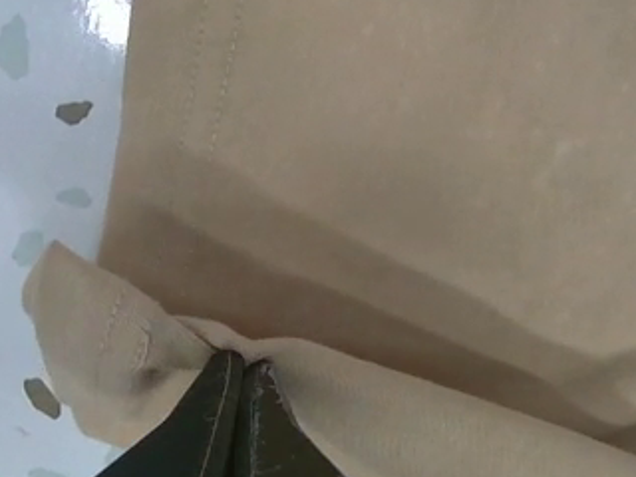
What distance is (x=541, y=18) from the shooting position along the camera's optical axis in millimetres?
152

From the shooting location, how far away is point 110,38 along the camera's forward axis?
0.532 ft

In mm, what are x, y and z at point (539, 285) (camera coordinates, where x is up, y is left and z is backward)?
(-11, -50, -177)

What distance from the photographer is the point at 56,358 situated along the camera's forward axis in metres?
0.163

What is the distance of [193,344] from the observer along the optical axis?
0.157 meters

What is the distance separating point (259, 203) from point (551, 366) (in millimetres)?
79

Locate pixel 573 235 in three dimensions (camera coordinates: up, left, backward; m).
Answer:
(0.001, -0.056, -0.171)

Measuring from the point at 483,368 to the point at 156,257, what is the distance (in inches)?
3.27

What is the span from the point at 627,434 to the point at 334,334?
7.6 cm

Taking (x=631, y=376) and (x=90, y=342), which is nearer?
(x=90, y=342)

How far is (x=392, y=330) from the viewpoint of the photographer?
0.610 ft

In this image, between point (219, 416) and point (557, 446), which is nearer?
point (219, 416)

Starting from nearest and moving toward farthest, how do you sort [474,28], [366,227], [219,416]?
[219,416] → [474,28] → [366,227]

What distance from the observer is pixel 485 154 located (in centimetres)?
16.5

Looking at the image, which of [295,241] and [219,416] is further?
[295,241]

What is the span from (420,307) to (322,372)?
0.031 metres

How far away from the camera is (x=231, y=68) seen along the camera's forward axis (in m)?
0.162

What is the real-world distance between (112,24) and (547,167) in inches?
3.79

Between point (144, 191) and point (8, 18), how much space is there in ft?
0.153

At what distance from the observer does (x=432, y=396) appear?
0.172m

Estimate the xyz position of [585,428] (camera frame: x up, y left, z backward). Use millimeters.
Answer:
(-47, -65, -191)

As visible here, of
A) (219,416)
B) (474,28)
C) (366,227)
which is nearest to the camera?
(219,416)

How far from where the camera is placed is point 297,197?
17.3 cm
